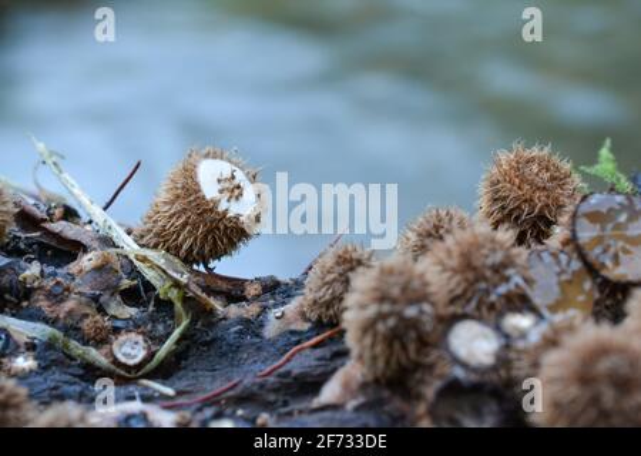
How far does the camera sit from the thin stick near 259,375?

91 millimeters

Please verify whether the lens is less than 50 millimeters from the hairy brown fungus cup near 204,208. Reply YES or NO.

NO

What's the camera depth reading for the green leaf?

114 millimeters

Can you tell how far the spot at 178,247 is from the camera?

104 millimeters

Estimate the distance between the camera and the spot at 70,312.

98 millimeters

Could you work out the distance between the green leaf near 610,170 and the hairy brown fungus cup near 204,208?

37 millimeters

